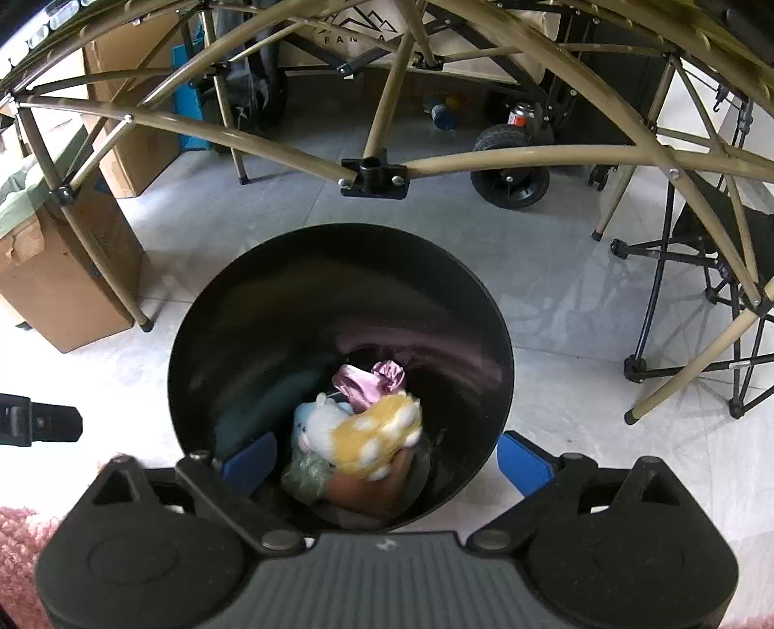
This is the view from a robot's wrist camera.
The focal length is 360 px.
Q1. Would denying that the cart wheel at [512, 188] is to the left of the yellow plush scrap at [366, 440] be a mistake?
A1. no

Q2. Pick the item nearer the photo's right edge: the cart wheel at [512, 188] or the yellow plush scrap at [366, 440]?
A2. the cart wheel

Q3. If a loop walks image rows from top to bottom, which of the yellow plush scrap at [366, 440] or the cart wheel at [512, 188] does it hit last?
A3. the yellow plush scrap

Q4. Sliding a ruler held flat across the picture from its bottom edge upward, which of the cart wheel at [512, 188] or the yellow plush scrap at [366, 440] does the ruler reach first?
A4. the yellow plush scrap

